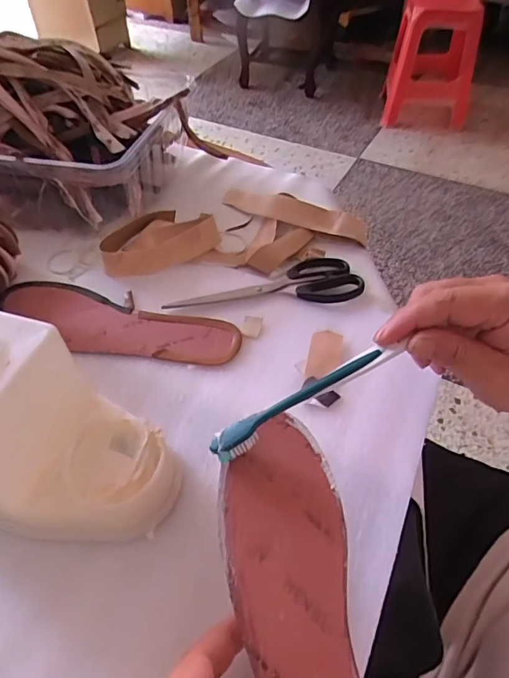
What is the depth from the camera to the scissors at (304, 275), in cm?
48.8
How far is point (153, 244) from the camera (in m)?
0.514
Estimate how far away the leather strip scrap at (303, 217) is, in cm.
57.2
